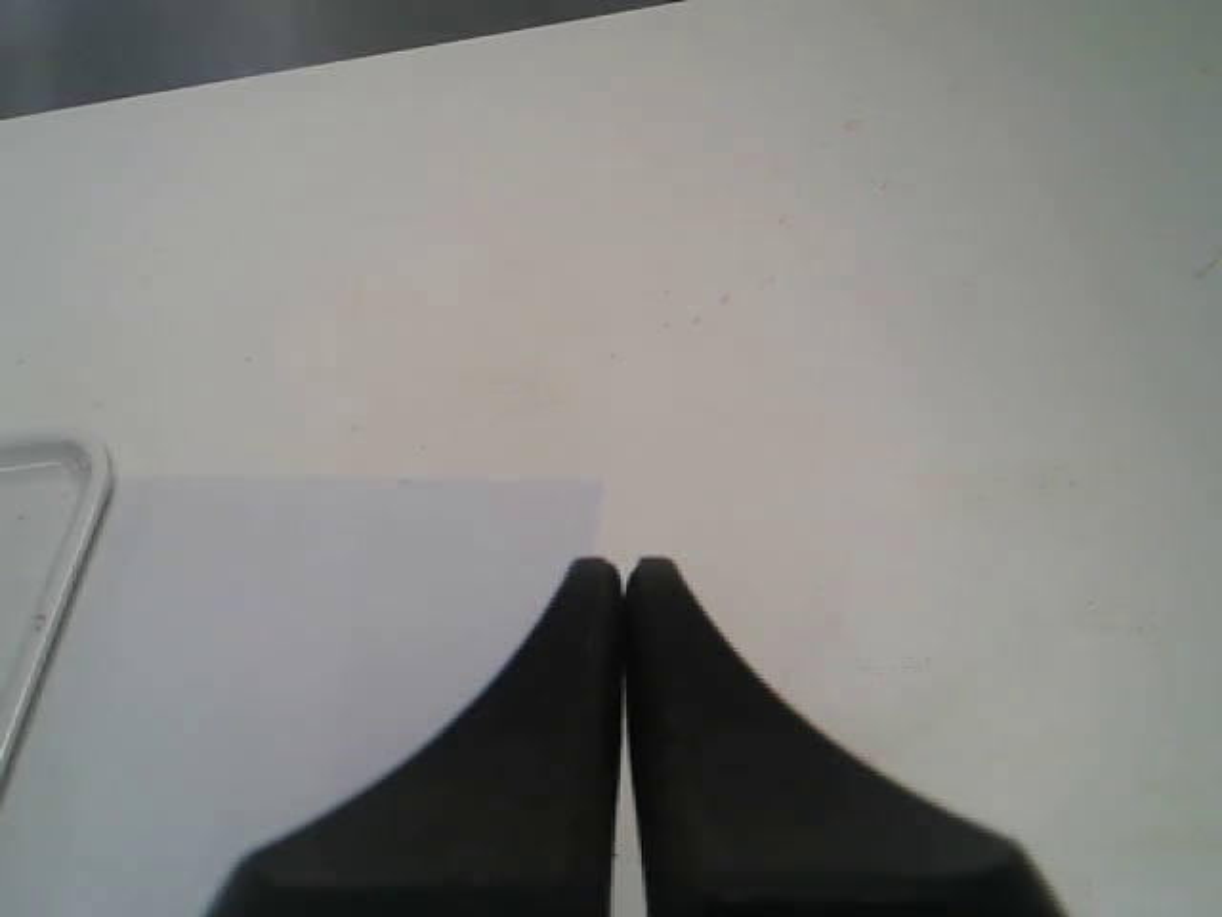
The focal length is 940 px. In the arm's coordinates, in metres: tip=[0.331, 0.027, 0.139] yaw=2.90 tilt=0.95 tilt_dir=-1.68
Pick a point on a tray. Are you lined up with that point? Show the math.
Tray: pixel (52, 472)
Where the gripper would land, going straight down: (705, 866)
Offset right in the picture ≈ -0.245 m
Offset up in the picture ≈ 0.142 m
Picture right, in the arm's axes = (cos(yaw), sin(yaw)) = (cos(2.90), sin(2.90)) = (-0.971, 0.239)
Picture up, in the arm's axes = (-sin(yaw), cos(yaw)) = (-0.239, -0.971)
Move = offset right × picture right + offset up × picture up = -0.245 × (-0.971, 0.239) + 0.142 × (-0.239, -0.971) = (0.204, -0.196) m
New position = tip + move = (0.331, 0.027) + (0.204, -0.196) = (0.535, -0.169) m
Distance to move = √(0.204² + (-0.196)²) = 0.283 m
Lined up (within 0.02 m)? 0.283 ≥ 0.02, so no
